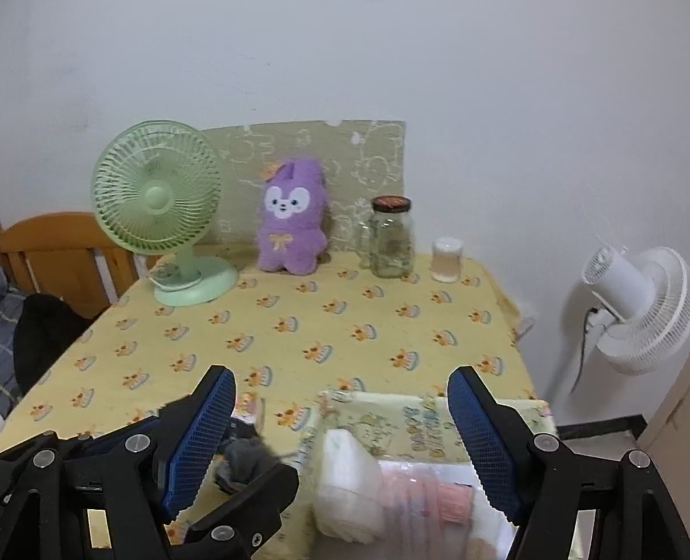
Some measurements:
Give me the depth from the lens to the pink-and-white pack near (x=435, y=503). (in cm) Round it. 25 cm
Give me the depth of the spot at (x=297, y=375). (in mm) 433 mm
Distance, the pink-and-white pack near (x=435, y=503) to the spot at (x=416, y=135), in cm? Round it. 61 cm
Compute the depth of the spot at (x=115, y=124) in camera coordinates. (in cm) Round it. 66 cm
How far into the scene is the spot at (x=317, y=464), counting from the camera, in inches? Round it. 9 in
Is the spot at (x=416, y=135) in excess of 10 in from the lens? yes
